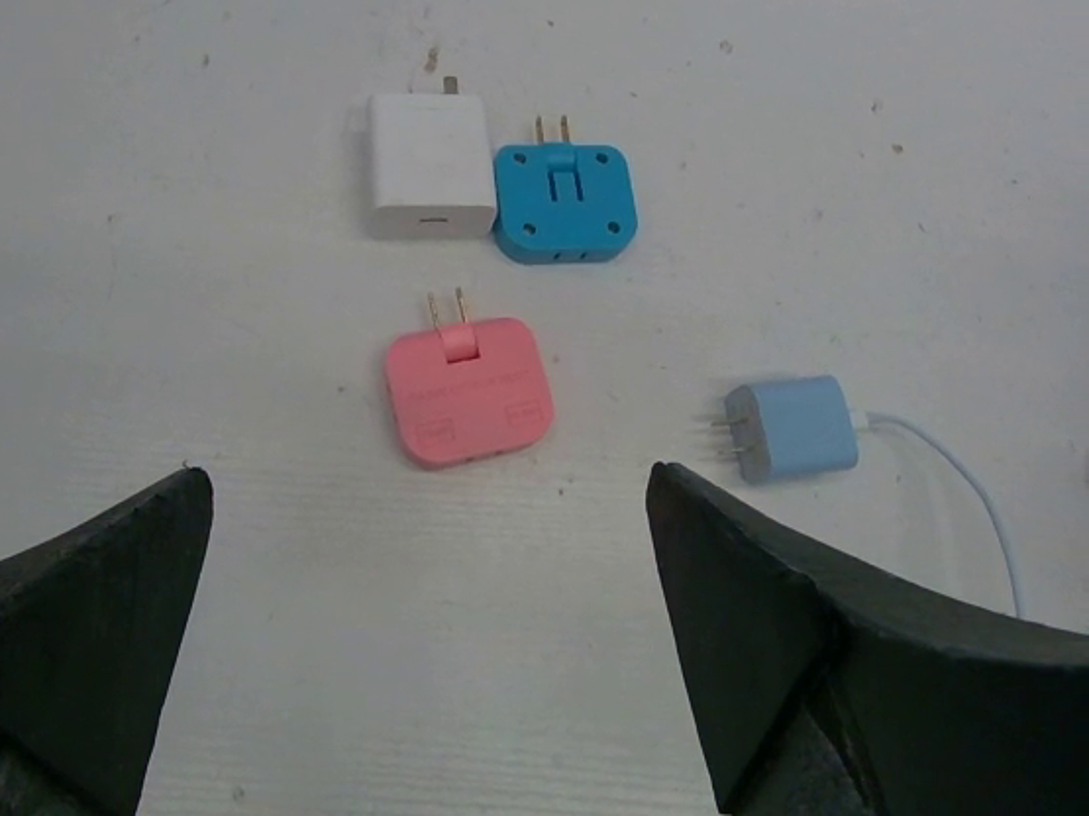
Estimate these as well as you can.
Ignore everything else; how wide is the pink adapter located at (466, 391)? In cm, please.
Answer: about 6.6 cm
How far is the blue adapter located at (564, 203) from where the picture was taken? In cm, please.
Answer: about 34.8 cm
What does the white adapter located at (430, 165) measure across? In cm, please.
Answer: about 5.2 cm
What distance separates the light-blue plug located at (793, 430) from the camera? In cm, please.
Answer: about 32.1 cm
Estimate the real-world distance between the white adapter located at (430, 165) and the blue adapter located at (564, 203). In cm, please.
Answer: about 6.5 cm
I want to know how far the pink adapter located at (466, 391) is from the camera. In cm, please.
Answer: about 31.2 cm
